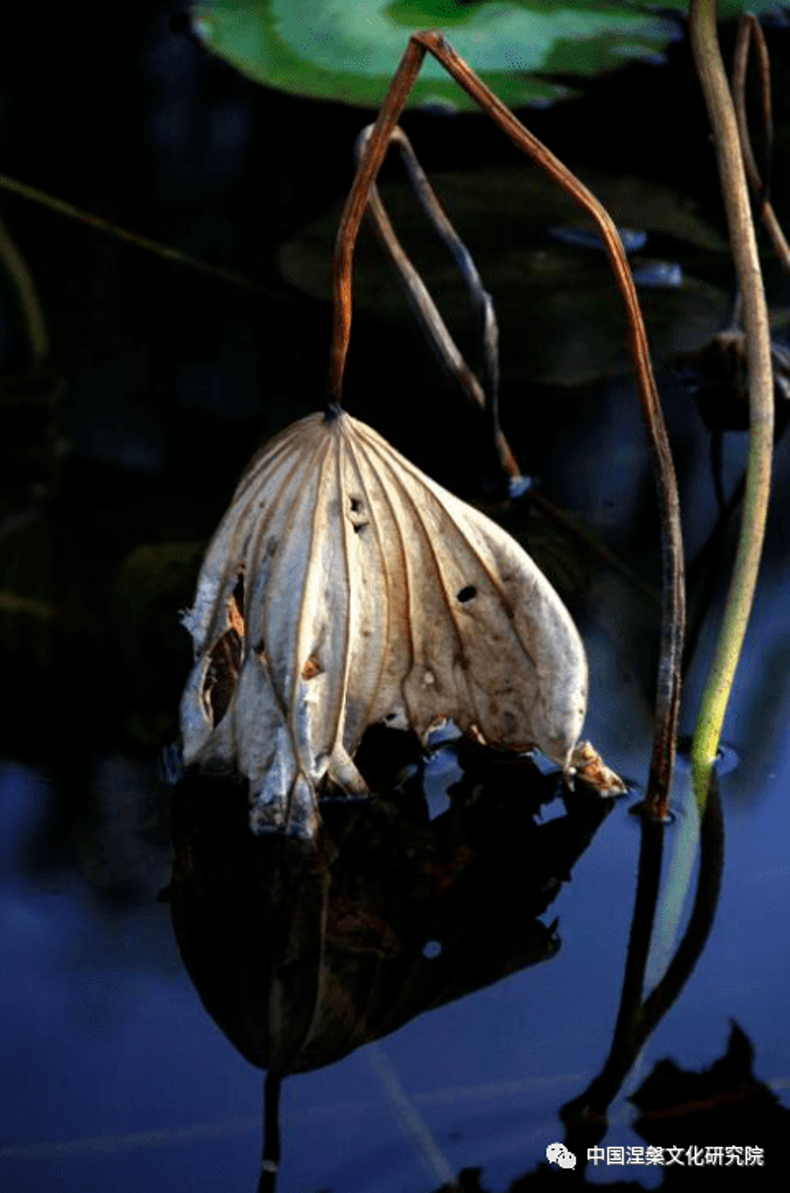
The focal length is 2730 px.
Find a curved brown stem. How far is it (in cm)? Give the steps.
Pixel: (637, 352)
Edges: (407, 50), (664, 813)
Size in the image = √((664 - 407)² + (813 - 50)²) = 805 px
True size ≈ 41.0 cm
Depth = focal length × true size / size in the image = 2730 × 41.0 / 805 = 139.0 cm
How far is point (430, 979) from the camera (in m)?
1.415
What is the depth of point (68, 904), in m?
1.457
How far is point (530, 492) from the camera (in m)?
1.895
